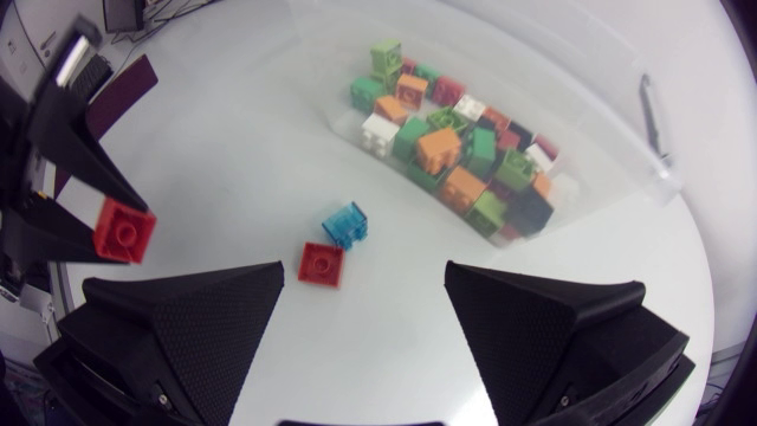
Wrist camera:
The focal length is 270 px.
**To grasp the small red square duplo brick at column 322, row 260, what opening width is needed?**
~0.033 meters.

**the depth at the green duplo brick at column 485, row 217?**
~0.207 meters.

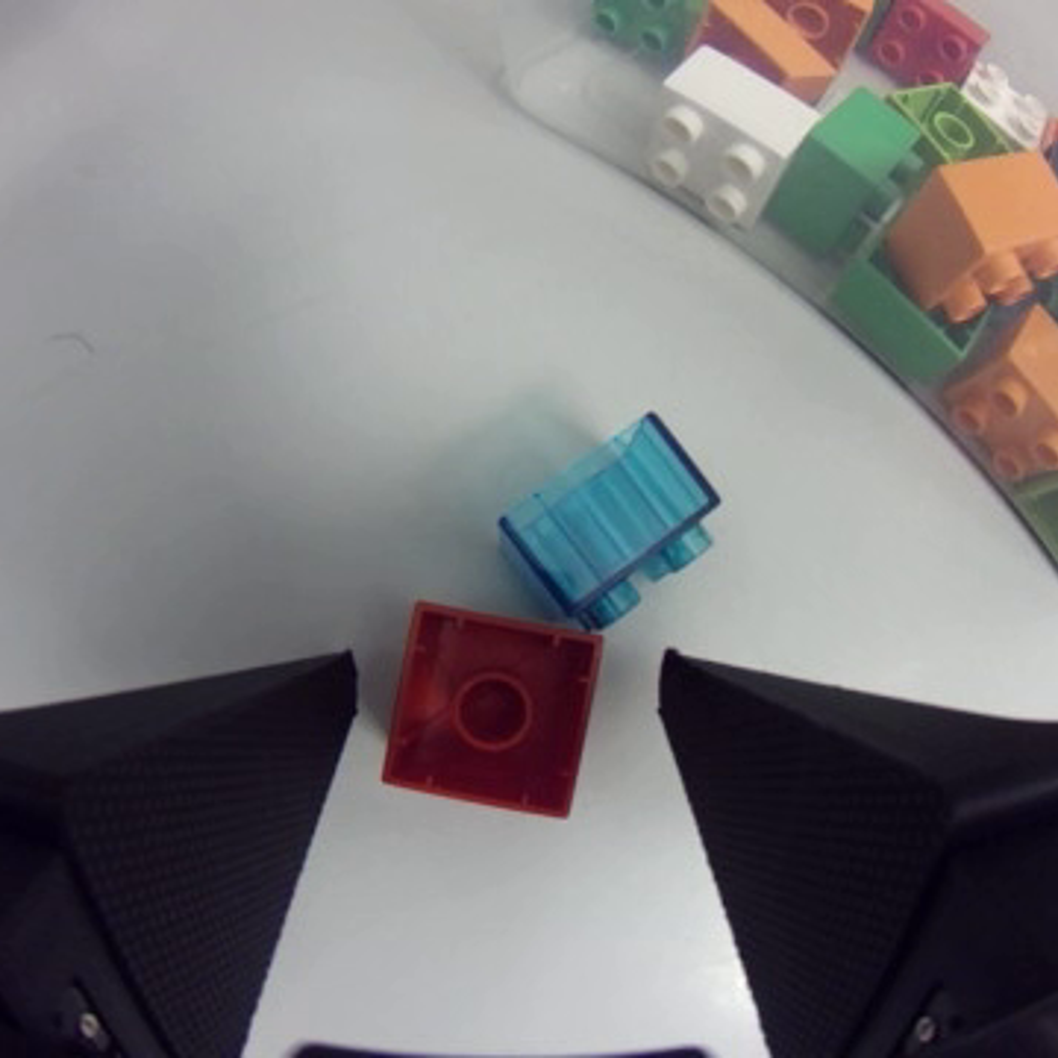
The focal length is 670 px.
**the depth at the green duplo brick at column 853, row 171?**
~0.101 meters.

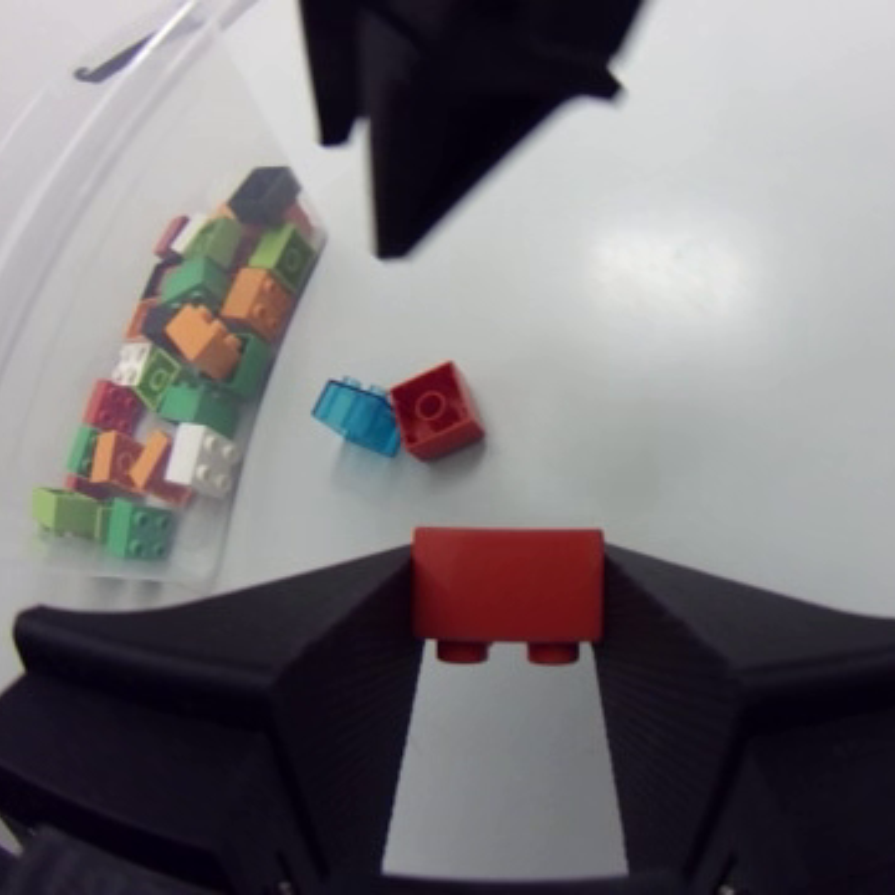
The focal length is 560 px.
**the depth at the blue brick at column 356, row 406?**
~0.240 meters.

